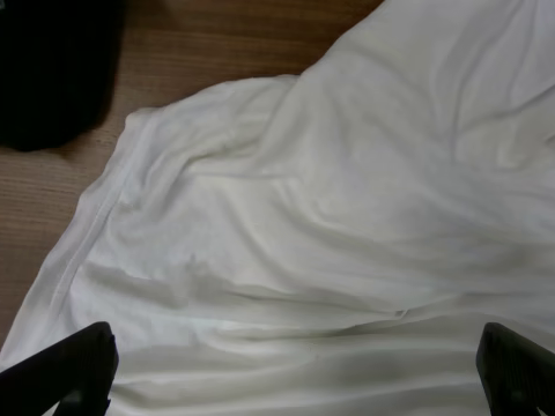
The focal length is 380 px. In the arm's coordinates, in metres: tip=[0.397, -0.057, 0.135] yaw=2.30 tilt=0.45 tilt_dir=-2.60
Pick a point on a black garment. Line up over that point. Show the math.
Black garment: pixel (23, 65)
Going straight down, the gripper lands at: (277, 257)
Gap right in the image ≈ -0.132 m
Gap up in the image ≈ 0.103 m
Image right, in the arm's axes = (cos(yaw), sin(yaw)) = (cos(2.30), sin(2.30)) = (-0.666, 0.746)
Image up, in the arm's axes = (-sin(yaw), cos(yaw)) = (-0.746, -0.666)
Move = gap right × image right + gap up × image up = -0.132 × (-0.666, 0.746) + 0.103 × (-0.746, -0.666) = (0.011, -0.167) m
New position = tip + move = (0.397, -0.057) + (0.011, -0.167) = (0.408, -0.224) m
Length of the move = √(0.011² + (-0.167)²) = 0.167 m
Already lined up (within 0.02 m)? 0.167 ≥ 0.02, so no
